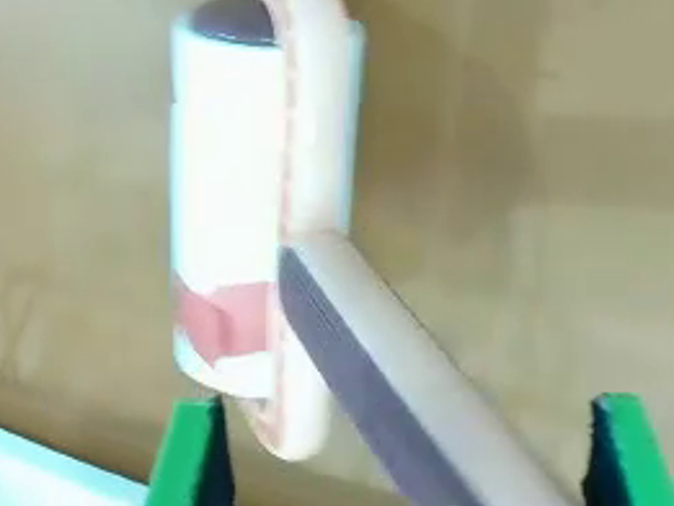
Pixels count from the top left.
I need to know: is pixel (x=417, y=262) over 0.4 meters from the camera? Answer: No
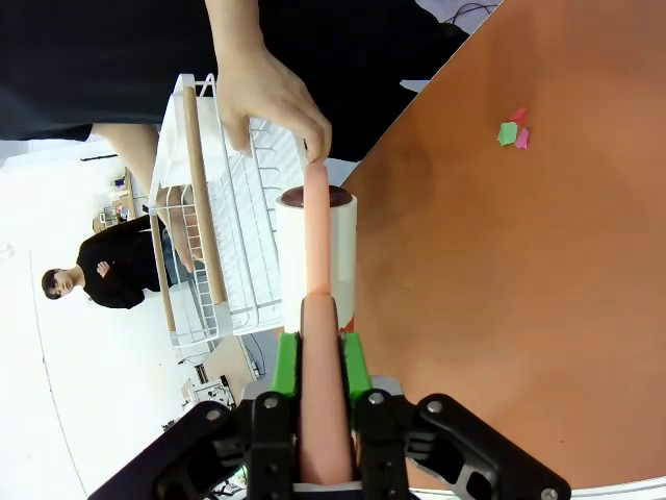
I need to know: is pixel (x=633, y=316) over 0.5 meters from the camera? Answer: No
